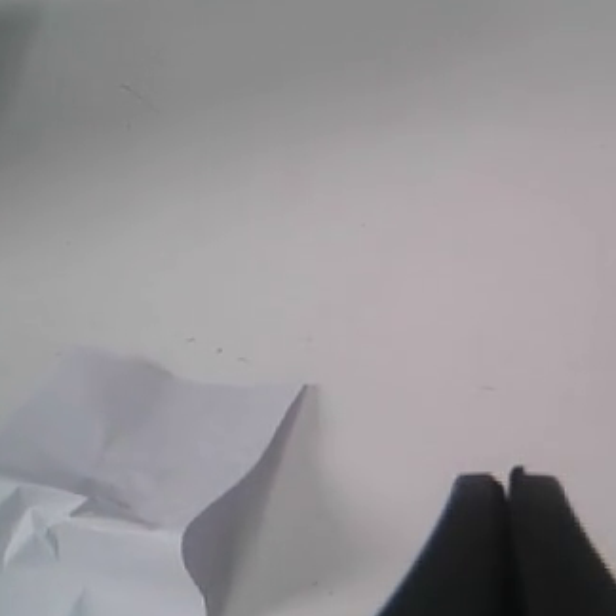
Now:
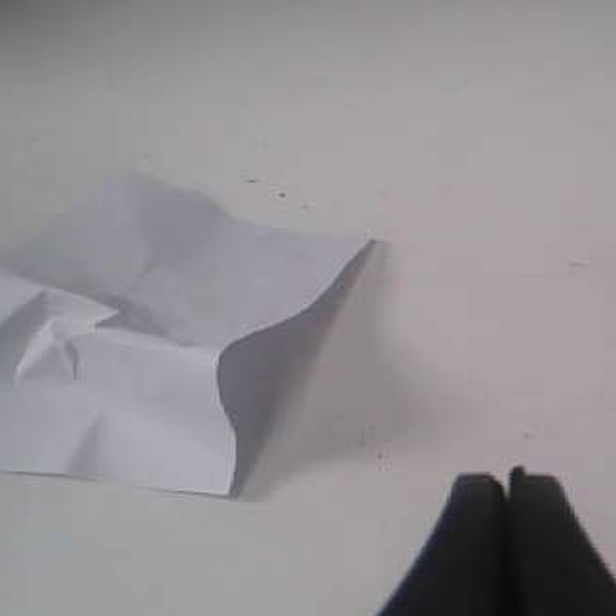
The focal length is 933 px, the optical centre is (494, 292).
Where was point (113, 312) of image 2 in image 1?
[83, 499]
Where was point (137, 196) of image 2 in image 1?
[88, 372]
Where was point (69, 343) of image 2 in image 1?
[48, 530]
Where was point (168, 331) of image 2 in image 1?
[134, 510]
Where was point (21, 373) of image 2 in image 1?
[8, 561]
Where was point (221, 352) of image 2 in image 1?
[184, 530]
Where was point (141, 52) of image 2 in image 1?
[72, 217]
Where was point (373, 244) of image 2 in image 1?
[305, 390]
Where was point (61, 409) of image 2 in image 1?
[48, 590]
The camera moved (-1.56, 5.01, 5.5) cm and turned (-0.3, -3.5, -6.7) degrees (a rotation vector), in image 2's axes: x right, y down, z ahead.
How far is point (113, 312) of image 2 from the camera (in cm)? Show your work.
Same point in image 1: (83, 499)
Lens distortion: small
Without the rotation = (83, 499) rotated by (0.3, 3.5, 6.7) degrees = (129, 444)
Parallax in y = 444 - 312 = 132 px
Pixels from centre = 444 - 292 = 152 px
Depth = (focal length * move down - pixels from centre * move ahead) / parallax = (933 * 5.01 - 152 * 5.5) / 132 = (4674.33 - 836) / 132 = 3838.33 / 132 = 29.1 cm
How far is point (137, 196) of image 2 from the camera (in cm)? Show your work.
Same point in image 1: (88, 372)
Lens distortion: small
Without the rotation = (88, 372) rotated by (0.3, 3.5, 6.7) degrees = (148, 322)
Parallax in y = 322 - 196 = 126 px
Pixels from centre = 322 - 292 = 30 px
Depth = (focal length * move down - pixels from centre * move ahead) / parallax = (933 * 5.01 - 30 * 5.5) / 126 = (4674.33 - 165) / 126 = 4509.33 / 126 = 35.8 cm
